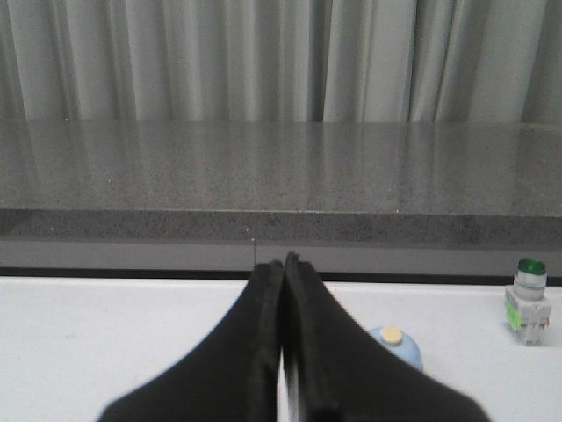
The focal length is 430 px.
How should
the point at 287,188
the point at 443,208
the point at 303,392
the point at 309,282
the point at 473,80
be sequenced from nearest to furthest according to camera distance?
the point at 303,392, the point at 309,282, the point at 443,208, the point at 287,188, the point at 473,80

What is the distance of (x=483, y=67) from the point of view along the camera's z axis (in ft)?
3.69

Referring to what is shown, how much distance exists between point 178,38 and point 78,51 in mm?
258

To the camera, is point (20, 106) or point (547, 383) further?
point (20, 106)

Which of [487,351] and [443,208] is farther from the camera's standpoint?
[443,208]

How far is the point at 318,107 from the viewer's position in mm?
1155

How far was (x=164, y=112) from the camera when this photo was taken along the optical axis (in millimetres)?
1178

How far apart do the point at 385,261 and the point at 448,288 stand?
8.4 centimetres

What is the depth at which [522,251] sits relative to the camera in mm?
526

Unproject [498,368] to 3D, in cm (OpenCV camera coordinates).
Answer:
(20.2, 16.5, 40.5)

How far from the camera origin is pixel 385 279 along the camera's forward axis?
22.01 inches

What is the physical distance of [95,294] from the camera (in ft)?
1.74

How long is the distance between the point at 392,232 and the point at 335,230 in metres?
0.07

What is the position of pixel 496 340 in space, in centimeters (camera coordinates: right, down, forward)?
(21.9, 15.2, 44.3)

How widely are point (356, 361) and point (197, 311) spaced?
0.45 m

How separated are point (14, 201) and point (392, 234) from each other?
0.48 m

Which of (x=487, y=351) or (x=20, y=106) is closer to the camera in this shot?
(x=487, y=351)

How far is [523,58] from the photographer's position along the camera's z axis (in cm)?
108.6

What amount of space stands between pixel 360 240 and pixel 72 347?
33.5 centimetres

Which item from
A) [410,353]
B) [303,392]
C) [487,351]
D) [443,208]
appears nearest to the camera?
[303,392]

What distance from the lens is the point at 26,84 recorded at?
1.13 meters

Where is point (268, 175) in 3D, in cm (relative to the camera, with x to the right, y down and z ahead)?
(-2.1, -2.5, 67.2)

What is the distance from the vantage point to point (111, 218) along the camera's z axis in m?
0.53
